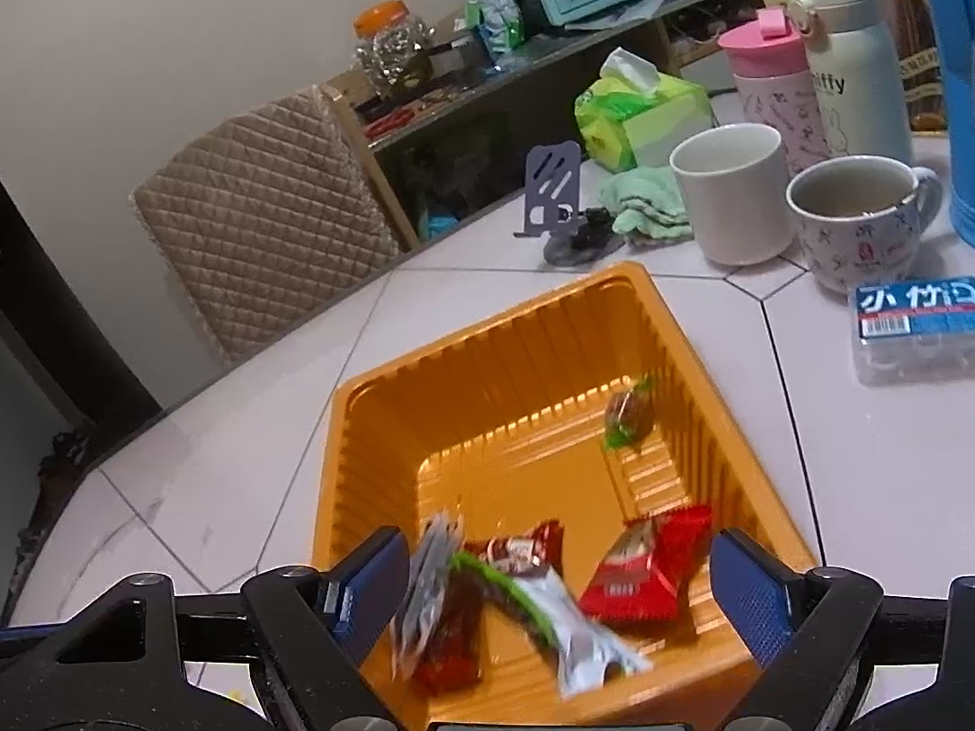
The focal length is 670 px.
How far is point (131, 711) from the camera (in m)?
0.051
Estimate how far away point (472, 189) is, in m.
1.478
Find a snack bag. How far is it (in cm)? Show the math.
Pixel: (639, 578)
Edges: (611, 547), (687, 576)
Span in the image = √((687 - 611)² + (576 - 547)²) = 81 px
True span ≈ 3.7 cm
Distance = focal length × true span / span in the image = 670 × 3.7 / 81 = 30.6 cm
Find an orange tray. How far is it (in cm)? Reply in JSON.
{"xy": [483, 423], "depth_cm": 44.2}
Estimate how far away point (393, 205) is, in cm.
110.3
